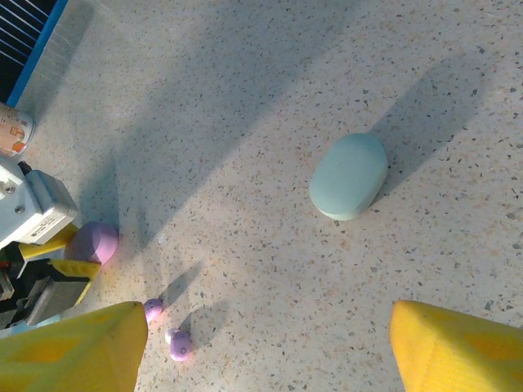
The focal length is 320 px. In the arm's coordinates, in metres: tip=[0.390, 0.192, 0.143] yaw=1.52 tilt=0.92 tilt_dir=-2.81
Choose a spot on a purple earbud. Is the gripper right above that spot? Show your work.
Purple earbud: pixel (178, 339)
Spot straight below the gripper: (358, 321)
Offset right in the picture ≈ -0.137 m
Offset up in the picture ≈ -0.011 m
Picture right, in the arm's axes = (cos(yaw), sin(yaw)) = (cos(1.52), sin(1.52)) = (0.051, 0.999)
Picture up, in the arm's axes = (-sin(yaw), cos(yaw)) = (-0.999, 0.051)
Move = offset right · picture right + offset up · picture up = -0.137 · (0.051, 0.999) + (-0.011) · (-0.999, 0.051) = (0.004, -0.137) m
Target = tip + move = (0.390, 0.192) + (0.004, -0.137) = (0.394, 0.055) m
Distance to move = √(0.004² + (-0.137)²) = 0.137 m
Lined up (within 0.02 m)? 0.137 ≥ 0.02, so no
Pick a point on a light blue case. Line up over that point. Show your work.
Light blue case: pixel (349, 175)
Spot straight below the gripper: (358, 321)
Offset right in the picture ≈ 0.010 m (measured in the arm's xy plane; from this camera angle, the point appears left of the landing spot)
Offset up in the picture ≈ 0.088 m
Picture right, in the arm's axes = (cos(yaw), sin(yaw)) = (cos(1.52), sin(1.52)) = (0.051, 0.999)
Picture up, in the arm's axes = (-sin(yaw), cos(yaw)) = (-0.999, 0.051)
Move = offset right · picture right + offset up · picture up = 0.010 · (0.051, 0.999) + 0.088 · (-0.999, 0.051) = (-0.087, 0.014) m
Target = tip + move = (0.390, 0.192) + (-0.087, 0.014) = (0.303, 0.206) m
Distance to move = √((-0.087)² + 0.014²) = 0.088 m
Lined up before moving (within 0.02 m)? 0.088 ≥ 0.02, so no
